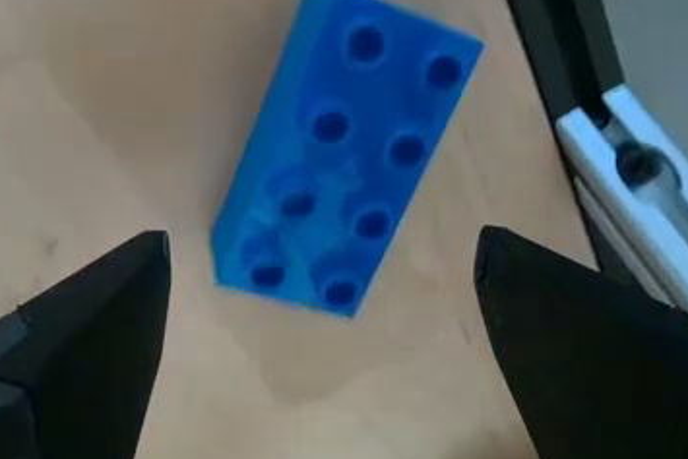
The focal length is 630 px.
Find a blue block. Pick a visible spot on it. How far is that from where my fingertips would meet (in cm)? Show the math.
Where the fingertips would meet: pixel (322, 266), depth ≈ 11.0 cm
Blue block: pixel (373, 70), depth ≈ 12.4 cm
Ahead = object depth - fingertip depth = 12.4 - 11.0 = 1.4 cm
Right of the fingertips ≈ 1.1 cm
Down from the fingertips ≈ -3.6 cm
Total distance = sqrt(ahead^2 + right^2 + down^2) = sqrt(1.4^2 + 1.1^2 + (-3.6)^2) = 4.0 cm
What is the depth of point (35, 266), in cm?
14.2
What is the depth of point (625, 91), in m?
0.15
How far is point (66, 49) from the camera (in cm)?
12.7
